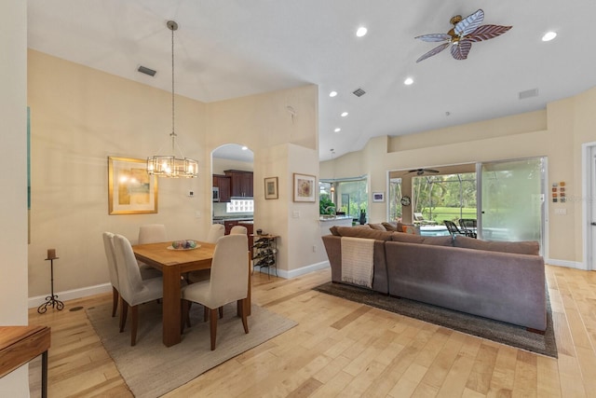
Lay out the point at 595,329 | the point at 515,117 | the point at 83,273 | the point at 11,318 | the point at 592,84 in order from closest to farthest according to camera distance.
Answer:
the point at 11,318 → the point at 595,329 → the point at 83,273 → the point at 592,84 → the point at 515,117

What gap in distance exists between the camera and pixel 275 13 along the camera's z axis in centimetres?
294

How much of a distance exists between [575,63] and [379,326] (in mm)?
5137

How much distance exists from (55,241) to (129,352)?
90.4 inches

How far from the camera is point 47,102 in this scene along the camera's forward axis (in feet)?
11.3

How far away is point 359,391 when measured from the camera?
1.82m

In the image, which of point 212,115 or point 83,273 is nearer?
point 83,273

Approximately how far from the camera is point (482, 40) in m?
3.32

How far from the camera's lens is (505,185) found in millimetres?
5832

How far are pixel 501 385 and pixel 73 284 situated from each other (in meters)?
4.95

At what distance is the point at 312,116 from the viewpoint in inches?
184

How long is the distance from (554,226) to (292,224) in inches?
208

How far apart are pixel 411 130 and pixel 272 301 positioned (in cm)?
609

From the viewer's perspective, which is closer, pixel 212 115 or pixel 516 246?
pixel 516 246

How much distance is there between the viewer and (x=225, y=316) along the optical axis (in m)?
3.02

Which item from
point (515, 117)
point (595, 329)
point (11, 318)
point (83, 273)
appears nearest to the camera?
point (11, 318)

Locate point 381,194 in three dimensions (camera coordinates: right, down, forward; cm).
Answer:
(250, -14, 772)

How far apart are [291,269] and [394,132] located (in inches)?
205

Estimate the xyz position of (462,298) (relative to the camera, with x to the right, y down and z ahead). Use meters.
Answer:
(1.86, 1.13, 2.91)

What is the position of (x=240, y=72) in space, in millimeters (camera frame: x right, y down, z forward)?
(-929, -2055, 4176)

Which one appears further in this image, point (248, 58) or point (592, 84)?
point (592, 84)

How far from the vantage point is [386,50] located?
12.5 ft

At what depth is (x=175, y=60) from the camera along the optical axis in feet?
12.5
